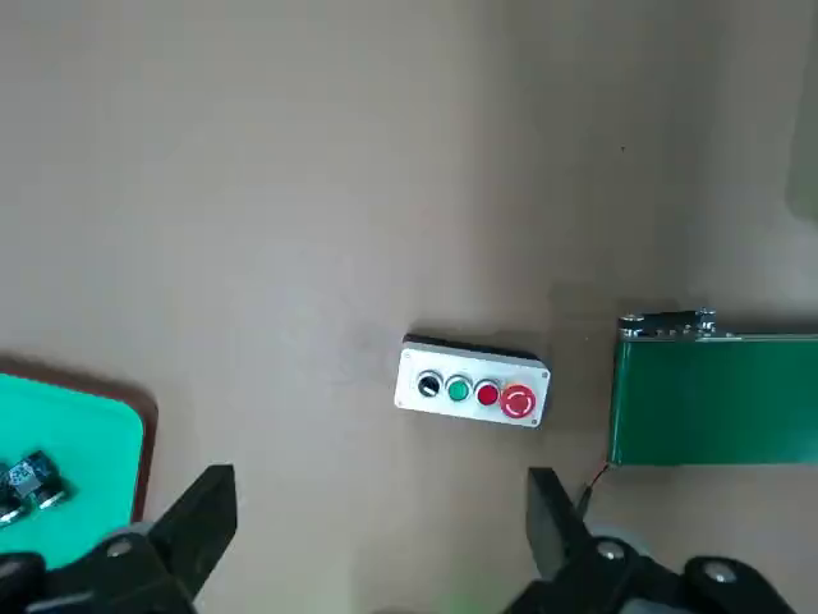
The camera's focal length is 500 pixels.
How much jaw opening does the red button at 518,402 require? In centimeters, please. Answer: 3.8 centimeters or so.
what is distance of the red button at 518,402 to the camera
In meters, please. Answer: The depth is 0.544 meters.
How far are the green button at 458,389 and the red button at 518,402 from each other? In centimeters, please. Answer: Looks like 6.7 centimeters.
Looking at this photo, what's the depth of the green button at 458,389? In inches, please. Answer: Approximately 21.8 inches.
